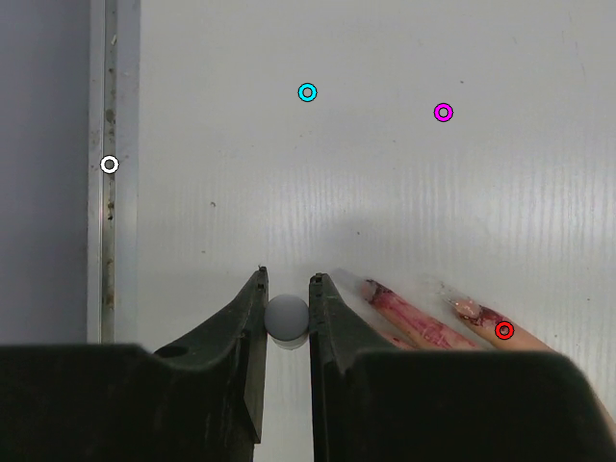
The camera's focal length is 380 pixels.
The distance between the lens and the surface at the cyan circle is 22.0cm.
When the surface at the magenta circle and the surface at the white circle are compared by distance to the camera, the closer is the surface at the magenta circle.
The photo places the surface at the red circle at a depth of 19.3cm.
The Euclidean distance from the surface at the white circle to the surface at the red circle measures 25.9cm.
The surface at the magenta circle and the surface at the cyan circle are 7.9cm apart.
